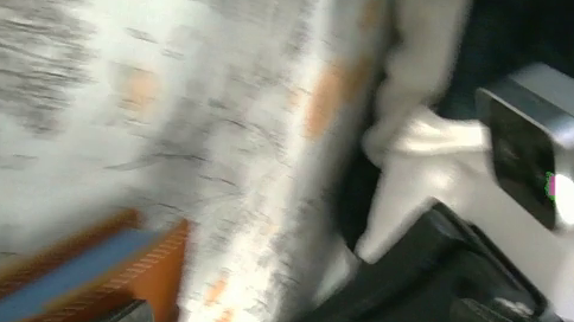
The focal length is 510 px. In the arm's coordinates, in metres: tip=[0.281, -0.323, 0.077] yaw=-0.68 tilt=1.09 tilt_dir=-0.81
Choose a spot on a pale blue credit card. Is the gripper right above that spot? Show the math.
Pale blue credit card: at (49, 285)
Spot straight below the gripper: (133, 221)
Offset right in the image: about -0.034 m
Offset up in the image: about 0.015 m, ignoring height (the point only appears below the landing spot because of the viewpoint)
Image right, in the arm's axes = (cos(yaw), sin(yaw)) = (cos(-0.68), sin(-0.68)) = (0.778, -0.629)
Image up, in the arm's axes = (-sin(yaw), cos(yaw)) = (0.629, 0.778)
Move = offset right * image right + offset up * image up = -0.034 * (0.778, -0.629) + 0.015 * (0.629, 0.778) = (-0.017, 0.033) m
New position = tip + move = (0.281, -0.323) + (-0.017, 0.033) = (0.264, -0.290) m
Length of the move = sqrt((-0.017)^2 + 0.033^2) = 0.037 m
Lined up (within 0.02 m)? 0.037 >= 0.02, so no
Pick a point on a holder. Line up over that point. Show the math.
Holder: at (150, 269)
Spot straight below the gripper: (133, 221)
Offset right in the image: about -0.014 m, ignoring height (the point only appears right of the landing spot because of the viewpoint)
Offset up in the image: about 0.008 m, ignoring height (the point only appears below the landing spot because of the viewpoint)
Image right, in the arm's axes = (cos(yaw), sin(yaw)) = (cos(-0.68), sin(-0.68)) = (0.778, -0.629)
Image up, in the arm's axes = (-sin(yaw), cos(yaw)) = (0.629, 0.778)
Move = offset right * image right + offset up * image up = -0.014 * (0.778, -0.629) + 0.008 * (0.629, 0.778) = (-0.006, 0.015) m
New position = tip + move = (0.281, -0.323) + (-0.006, 0.015) = (0.275, -0.308) m
Length of the move = sqrt((-0.006)^2 + 0.015^2) = 0.016 m
Lined up before moving (within 0.02 m)? 0.016 < 0.02, so yes
